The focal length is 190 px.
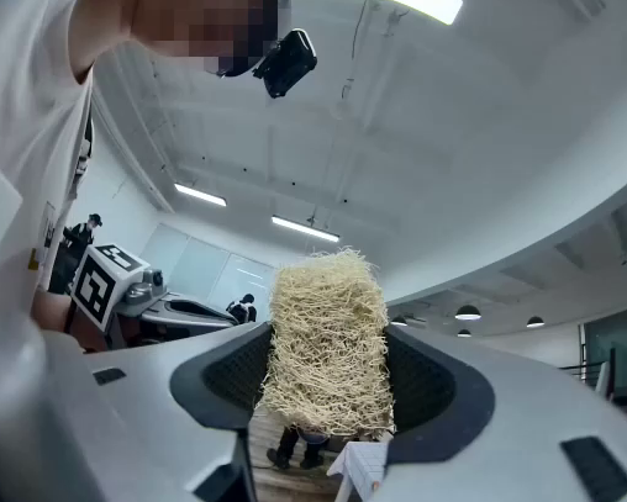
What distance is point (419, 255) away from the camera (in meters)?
2.53

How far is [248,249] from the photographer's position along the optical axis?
13.698 feet

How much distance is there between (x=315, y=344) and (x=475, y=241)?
2158 mm

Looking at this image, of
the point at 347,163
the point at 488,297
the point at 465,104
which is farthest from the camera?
the point at 488,297

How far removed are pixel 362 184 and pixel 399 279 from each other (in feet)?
5.76

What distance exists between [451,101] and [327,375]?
8.775ft

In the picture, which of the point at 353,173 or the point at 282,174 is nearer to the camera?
the point at 353,173

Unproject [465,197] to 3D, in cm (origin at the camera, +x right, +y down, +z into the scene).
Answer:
(178.4, -61.0, 173.0)

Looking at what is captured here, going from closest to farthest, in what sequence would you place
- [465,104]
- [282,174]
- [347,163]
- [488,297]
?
[465,104] → [347,163] → [282,174] → [488,297]

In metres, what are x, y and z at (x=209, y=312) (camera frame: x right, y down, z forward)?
(-0.141, 0.084, 0.234)

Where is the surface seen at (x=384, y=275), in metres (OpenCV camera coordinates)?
(1.441, 0.518, 3.637)

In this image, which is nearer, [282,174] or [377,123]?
[377,123]

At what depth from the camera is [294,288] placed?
8.8 cm

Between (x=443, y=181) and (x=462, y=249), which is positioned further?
(x=443, y=181)

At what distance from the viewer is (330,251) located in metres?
4.26

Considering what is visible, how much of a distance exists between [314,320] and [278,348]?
22 mm

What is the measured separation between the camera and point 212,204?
4314mm

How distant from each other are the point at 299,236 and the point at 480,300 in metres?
5.78

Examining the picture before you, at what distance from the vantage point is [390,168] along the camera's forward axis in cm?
253.5

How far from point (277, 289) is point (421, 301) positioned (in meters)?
6.52

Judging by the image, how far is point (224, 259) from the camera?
403.7cm

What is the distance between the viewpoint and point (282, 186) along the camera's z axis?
3.59m

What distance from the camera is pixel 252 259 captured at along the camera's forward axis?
410.1 cm
